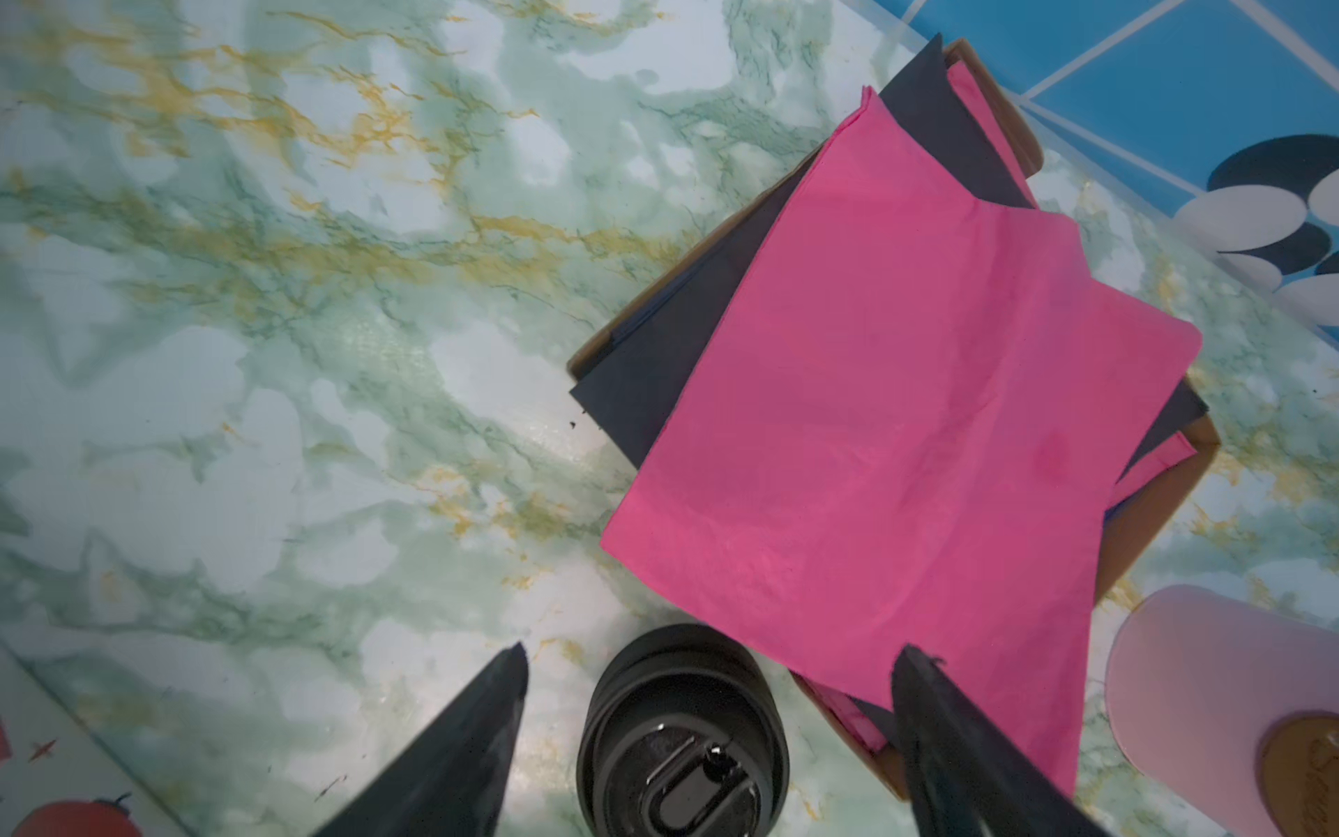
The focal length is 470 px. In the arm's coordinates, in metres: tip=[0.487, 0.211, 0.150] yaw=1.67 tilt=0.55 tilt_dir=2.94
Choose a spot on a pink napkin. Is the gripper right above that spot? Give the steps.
Pink napkin: pixel (927, 390)
Spot straight below the gripper: (664, 568)
Error right in the image ≈ 0.106 m
Error up in the image ≈ 0.061 m
Image right, in the arm's axes = (cos(yaw), sin(yaw)) = (cos(1.67), sin(1.67)) = (-0.099, 0.995)
Image up, in the arm's axes = (-sin(yaw), cos(yaw)) = (-0.995, -0.099)
Move = error right · image right + error up · image up = 0.106 · (-0.099, 0.995) + 0.061 · (-0.995, -0.099) = (-0.071, 0.099) m
New position = tip + move = (0.487, 0.211) + (-0.071, 0.099) = (0.416, 0.310) m
Distance to move = √((-0.071)² + 0.099²) = 0.122 m
Lined up (within 0.02 m)? 0.122 ≥ 0.02, so no
